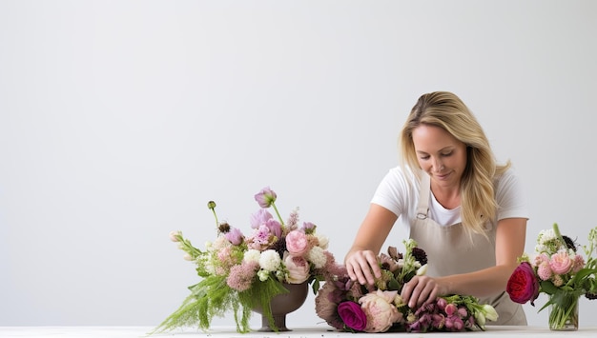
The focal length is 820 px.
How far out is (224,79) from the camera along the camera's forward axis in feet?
19.3

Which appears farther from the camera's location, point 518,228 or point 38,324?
point 38,324

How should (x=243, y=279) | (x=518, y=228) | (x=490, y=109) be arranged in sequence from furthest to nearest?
(x=490, y=109) → (x=518, y=228) → (x=243, y=279)

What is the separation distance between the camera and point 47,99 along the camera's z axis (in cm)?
597

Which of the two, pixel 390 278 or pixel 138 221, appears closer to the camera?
pixel 390 278

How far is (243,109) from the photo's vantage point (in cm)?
584

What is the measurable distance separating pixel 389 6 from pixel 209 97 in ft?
4.72

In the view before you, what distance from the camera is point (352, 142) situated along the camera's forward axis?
5746mm

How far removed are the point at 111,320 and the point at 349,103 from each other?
230 centimetres

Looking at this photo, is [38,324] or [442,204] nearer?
[442,204]

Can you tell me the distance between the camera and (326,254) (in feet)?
7.54

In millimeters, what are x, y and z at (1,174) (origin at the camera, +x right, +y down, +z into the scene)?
(-2148, 41, 5910)

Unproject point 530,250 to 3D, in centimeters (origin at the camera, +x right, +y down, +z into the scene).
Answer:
(159, 56, 558)

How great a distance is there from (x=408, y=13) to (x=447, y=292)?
3744 mm

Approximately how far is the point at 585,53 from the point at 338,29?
5.61ft

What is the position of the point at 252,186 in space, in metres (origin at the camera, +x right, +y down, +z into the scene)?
(-0.33, 0.12, 5.80)

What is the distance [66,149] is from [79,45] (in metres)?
0.77

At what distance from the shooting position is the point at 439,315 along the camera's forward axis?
222 centimetres

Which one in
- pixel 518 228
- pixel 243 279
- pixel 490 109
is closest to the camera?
pixel 243 279

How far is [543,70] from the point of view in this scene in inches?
222

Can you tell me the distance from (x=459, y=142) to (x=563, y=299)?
81 centimetres

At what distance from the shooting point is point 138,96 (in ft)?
19.5

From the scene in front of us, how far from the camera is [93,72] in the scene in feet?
19.6
